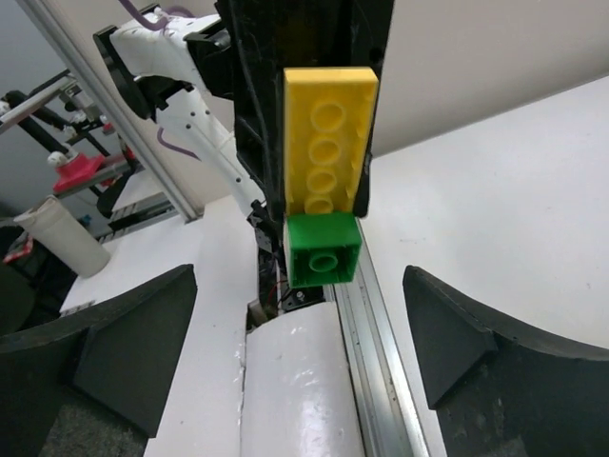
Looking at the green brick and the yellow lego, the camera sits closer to the yellow lego.
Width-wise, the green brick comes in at 31 mm.
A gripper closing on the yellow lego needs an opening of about 31 mm.
